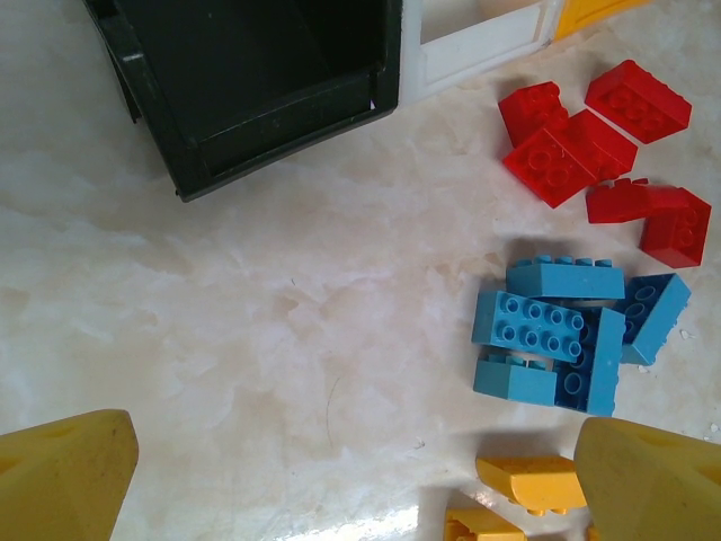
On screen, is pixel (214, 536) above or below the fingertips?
below
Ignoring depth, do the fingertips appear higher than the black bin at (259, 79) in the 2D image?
no
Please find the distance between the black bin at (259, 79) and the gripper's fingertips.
~20.8 centimetres
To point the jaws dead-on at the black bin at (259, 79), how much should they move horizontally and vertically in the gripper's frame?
left: 5.3 centimetres; up: 6.2 centimetres
